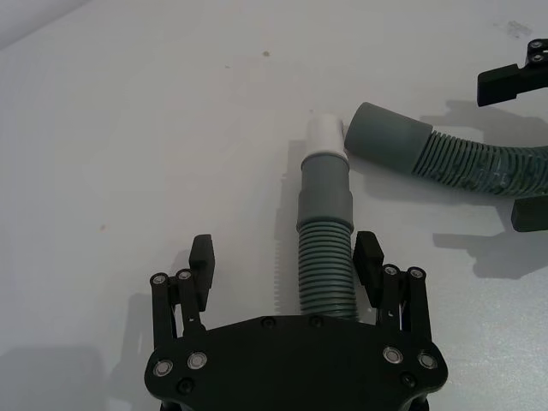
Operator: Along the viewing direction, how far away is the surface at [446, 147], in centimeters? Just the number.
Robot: 14.8
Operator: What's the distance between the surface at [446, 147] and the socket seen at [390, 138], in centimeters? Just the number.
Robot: 2.5
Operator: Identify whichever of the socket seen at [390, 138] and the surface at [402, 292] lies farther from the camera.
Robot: socket seen at [390, 138]
